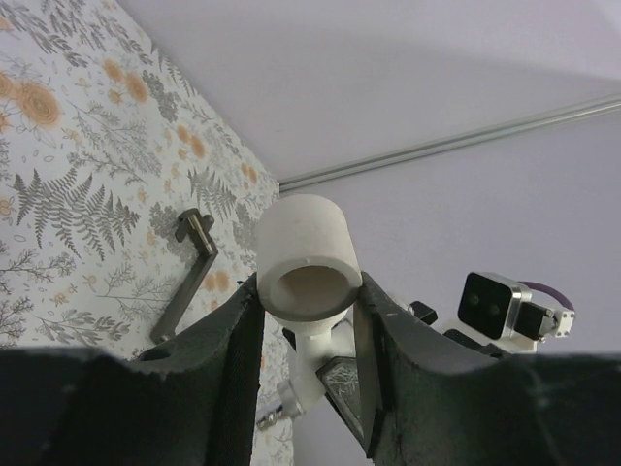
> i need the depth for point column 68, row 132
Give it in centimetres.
About 41.4 cm.
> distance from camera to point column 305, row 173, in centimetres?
Point column 305, row 173 sits about 102.6 cm away.
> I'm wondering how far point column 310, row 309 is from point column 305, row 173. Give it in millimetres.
They're about 920 mm apart.
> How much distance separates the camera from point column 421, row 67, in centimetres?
Roughly 71.6 cm from the viewpoint.
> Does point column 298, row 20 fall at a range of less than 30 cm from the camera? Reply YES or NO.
NO.
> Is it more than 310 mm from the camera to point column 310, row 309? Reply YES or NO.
NO.
